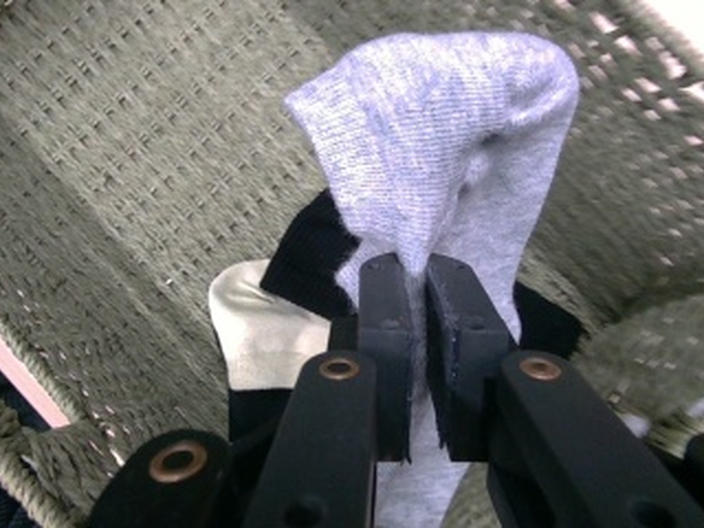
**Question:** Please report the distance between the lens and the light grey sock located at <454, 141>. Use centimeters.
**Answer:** 9.5 cm

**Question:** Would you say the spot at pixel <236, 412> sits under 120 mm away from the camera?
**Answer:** no

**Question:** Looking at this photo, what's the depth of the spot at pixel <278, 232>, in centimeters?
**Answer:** 27.4 cm

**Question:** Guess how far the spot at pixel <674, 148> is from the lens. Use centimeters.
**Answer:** 18.5 cm

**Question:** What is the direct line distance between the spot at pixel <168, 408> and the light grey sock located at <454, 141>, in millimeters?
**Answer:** 237 mm

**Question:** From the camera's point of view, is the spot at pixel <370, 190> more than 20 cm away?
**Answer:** no

